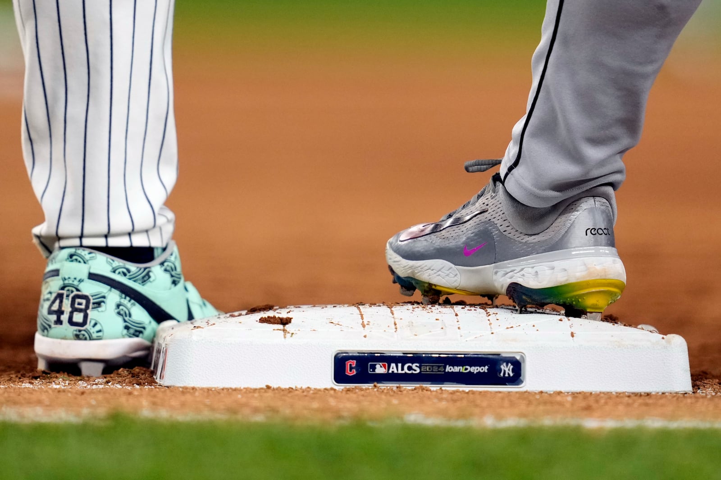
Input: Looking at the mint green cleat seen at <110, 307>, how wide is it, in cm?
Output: 11.0cm
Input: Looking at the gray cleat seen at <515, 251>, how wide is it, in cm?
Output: 13.1cm
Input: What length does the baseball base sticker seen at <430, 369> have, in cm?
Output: 16.2cm
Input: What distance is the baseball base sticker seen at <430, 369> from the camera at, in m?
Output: 1.061m
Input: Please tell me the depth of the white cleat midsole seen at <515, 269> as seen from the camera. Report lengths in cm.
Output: 114.8cm
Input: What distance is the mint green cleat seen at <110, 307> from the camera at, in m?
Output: 1.181m
